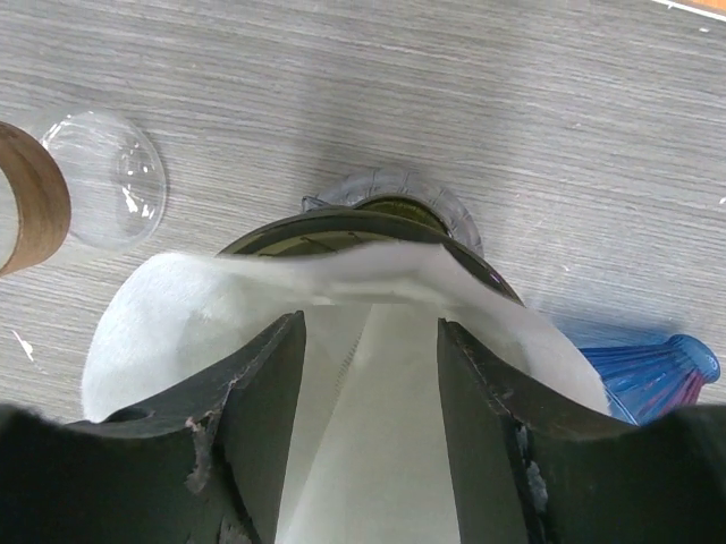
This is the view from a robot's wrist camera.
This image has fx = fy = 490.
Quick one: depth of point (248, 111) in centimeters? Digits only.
28.2
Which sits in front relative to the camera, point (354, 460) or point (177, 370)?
point (177, 370)
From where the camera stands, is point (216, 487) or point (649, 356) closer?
point (216, 487)
